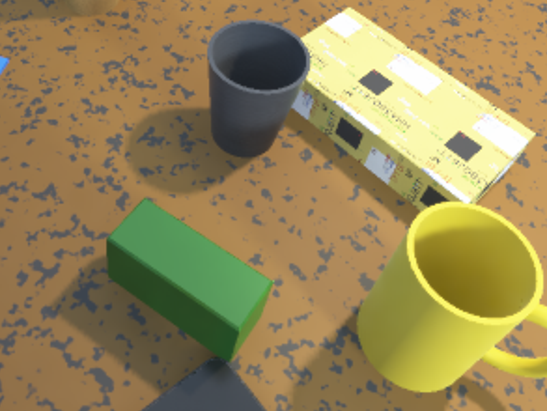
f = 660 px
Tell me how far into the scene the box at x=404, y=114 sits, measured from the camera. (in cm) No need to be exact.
48cm
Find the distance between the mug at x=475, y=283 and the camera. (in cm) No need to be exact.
41cm
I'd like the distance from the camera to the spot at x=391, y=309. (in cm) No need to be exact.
37cm
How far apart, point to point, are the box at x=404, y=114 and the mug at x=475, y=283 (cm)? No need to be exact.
13cm
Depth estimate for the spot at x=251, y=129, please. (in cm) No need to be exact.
44cm
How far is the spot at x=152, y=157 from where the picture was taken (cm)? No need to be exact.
46cm
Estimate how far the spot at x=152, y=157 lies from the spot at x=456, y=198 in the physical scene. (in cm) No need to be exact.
21cm
